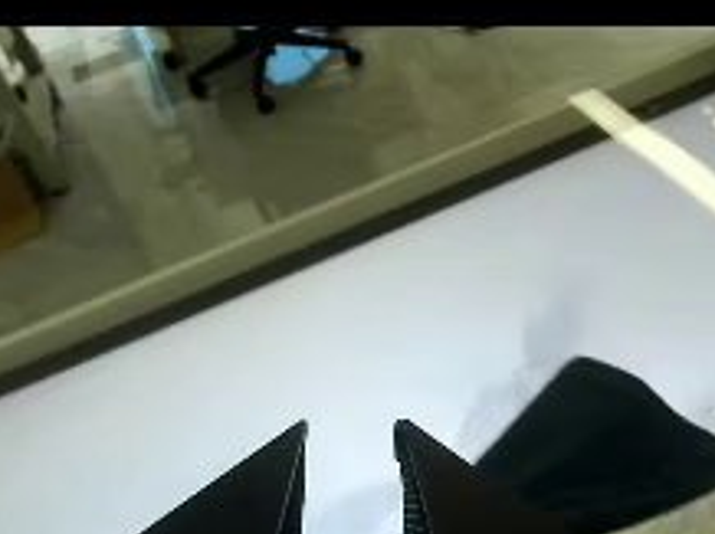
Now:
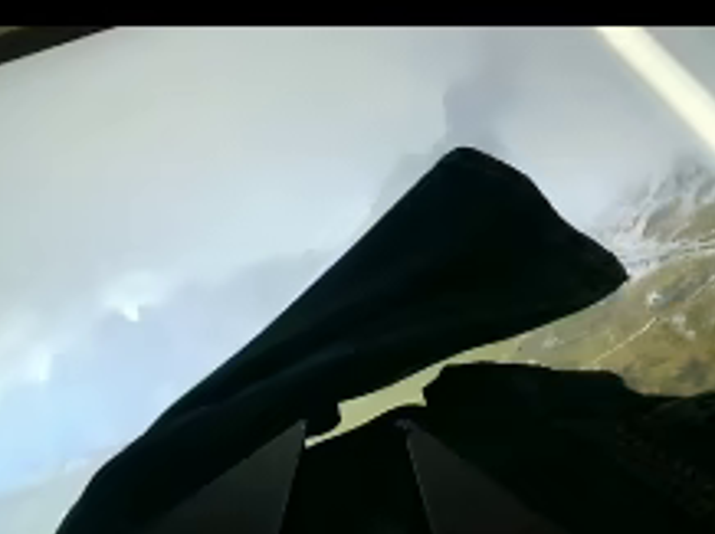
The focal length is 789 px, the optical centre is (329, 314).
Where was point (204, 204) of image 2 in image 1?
[366, 417]
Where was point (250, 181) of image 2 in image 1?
[405, 396]
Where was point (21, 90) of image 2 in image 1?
[214, 329]
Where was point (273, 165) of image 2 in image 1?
[424, 380]
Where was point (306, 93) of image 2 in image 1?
[450, 317]
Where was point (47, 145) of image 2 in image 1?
[235, 373]
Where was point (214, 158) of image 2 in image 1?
[373, 377]
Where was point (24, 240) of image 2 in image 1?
[216, 454]
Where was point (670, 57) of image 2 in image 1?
out of view
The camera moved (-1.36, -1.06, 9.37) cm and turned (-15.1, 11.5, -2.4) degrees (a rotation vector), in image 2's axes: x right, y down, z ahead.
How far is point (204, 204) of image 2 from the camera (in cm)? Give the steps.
Same point in image 1: (366, 417)
Lens distortion: small
With the camera's turn undone = (366, 417) rotated by (15.1, -11.5, 2.4) degrees = (206, 205)
Disparity in x = 206 - 204 = 2 px, too small to triangulate
Depth: about 65.6 cm
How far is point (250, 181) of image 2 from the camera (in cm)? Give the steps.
Same point in image 1: (405, 396)
Lens distortion: small
With the camera's turn undone = (405, 396) rotated by (15.1, -11.5, 2.4) degrees = (246, 186)
Disparity in y = 186 - 181 = 5 px, too small to triangulate
Depth: about 66.3 cm
